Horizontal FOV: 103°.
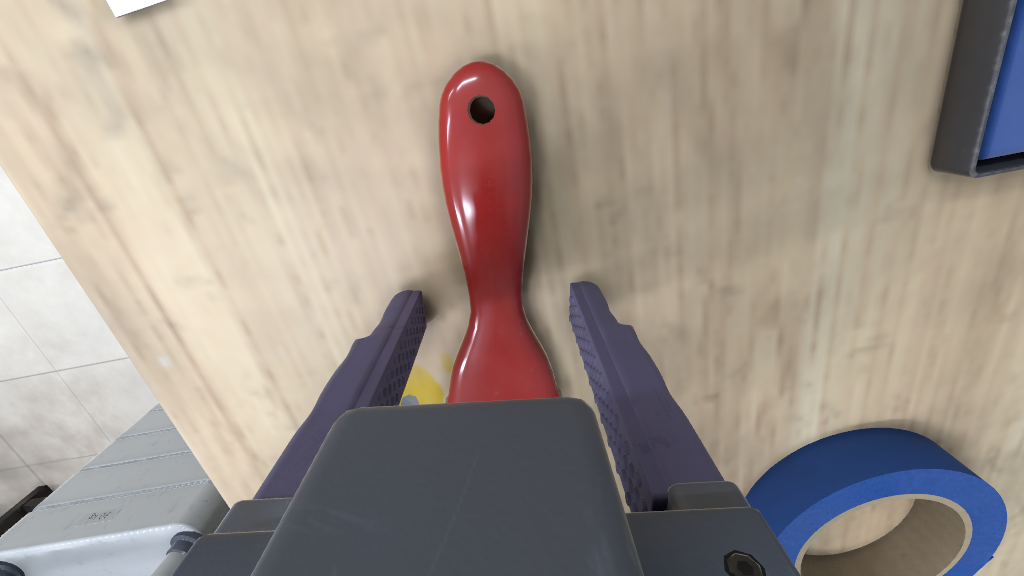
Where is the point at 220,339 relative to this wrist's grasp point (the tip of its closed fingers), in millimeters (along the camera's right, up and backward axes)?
(-117, -15, -6)

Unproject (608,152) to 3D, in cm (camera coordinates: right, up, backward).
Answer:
(3.4, 4.8, -14.7)

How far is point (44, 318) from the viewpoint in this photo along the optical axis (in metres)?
1.138

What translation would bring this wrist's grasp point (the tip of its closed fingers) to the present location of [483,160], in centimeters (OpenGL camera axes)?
(-0.3, 4.8, 3.6)

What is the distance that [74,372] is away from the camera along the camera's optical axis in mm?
1209

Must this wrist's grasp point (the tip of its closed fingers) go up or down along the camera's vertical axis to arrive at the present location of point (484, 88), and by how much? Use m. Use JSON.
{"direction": "up", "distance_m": 0.068}

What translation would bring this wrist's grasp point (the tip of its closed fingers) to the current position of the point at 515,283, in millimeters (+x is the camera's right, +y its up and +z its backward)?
(7, 8, 16)

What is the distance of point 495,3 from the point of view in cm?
12.9

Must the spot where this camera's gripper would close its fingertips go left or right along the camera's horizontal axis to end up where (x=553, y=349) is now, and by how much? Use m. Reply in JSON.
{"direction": "right", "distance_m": 0.024}

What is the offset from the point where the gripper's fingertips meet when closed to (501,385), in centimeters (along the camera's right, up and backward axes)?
(0.2, -3.3, 0.0)

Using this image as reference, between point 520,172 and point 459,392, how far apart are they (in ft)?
0.301

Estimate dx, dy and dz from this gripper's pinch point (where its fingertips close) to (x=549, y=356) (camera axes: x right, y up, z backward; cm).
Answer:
(2.3, -2.3, -1.2)

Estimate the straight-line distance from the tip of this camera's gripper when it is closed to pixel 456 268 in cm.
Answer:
2.2

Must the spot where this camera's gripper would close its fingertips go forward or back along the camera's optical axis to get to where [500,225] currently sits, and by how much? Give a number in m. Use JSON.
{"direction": "back", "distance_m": 0.026}

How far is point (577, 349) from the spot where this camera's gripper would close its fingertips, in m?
0.041

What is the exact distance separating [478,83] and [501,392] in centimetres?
11.4

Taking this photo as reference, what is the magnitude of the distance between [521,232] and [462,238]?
21 mm

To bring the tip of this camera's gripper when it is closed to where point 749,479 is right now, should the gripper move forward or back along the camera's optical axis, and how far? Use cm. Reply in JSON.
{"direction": "forward", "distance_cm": 4.4}

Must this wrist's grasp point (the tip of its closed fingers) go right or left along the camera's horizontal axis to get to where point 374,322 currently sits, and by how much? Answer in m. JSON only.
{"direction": "left", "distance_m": 0.051}

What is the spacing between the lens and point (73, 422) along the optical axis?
4.204 feet
